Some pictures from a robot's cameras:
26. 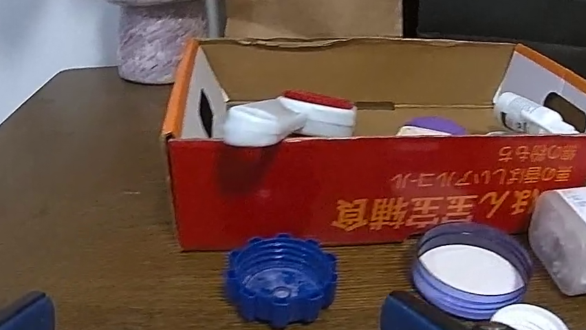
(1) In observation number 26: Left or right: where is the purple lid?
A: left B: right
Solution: B
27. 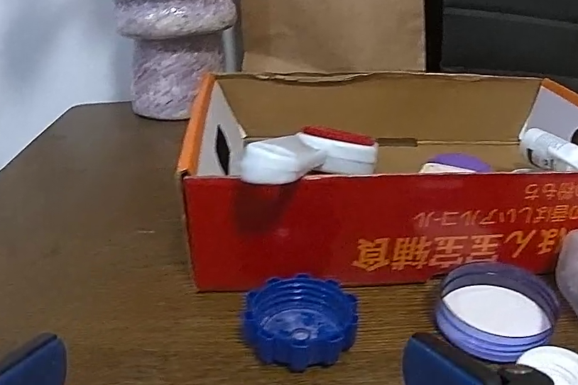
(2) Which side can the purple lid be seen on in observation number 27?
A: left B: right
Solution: B
